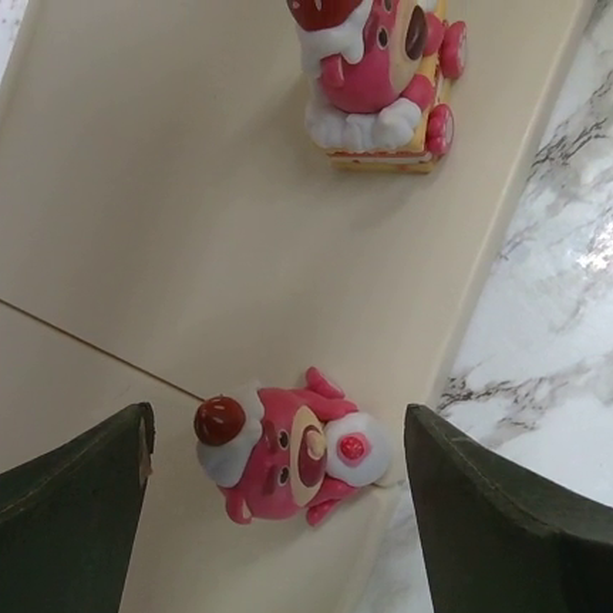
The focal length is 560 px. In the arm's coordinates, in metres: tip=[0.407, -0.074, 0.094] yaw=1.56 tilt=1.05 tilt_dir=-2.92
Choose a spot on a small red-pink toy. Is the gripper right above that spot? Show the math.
Small red-pink toy: pixel (292, 457)
Spot straight below the gripper: (277, 418)
Error right in the picture: about 0.004 m
Error up in the picture: about -0.011 m
Picture right, in the arm's axes = (cos(yaw), sin(yaw)) = (cos(1.56), sin(1.56)) = (0.011, 1.000)
Picture up, in the arm's axes = (-sin(yaw), cos(yaw)) = (-1.000, 0.011)
Move = error right * picture right + error up * picture up = 0.004 * (0.011, 1.000) + (-0.011) * (-1.000, 0.011) = (0.011, 0.004) m
Target = tip + move = (0.407, -0.074) + (0.011, 0.004) = (0.418, -0.070) m
Length of the move = sqrt(0.011^2 + 0.004^2) = 0.012 m
Lined up (within 0.02 m)? 0.012 < 0.02, so yes
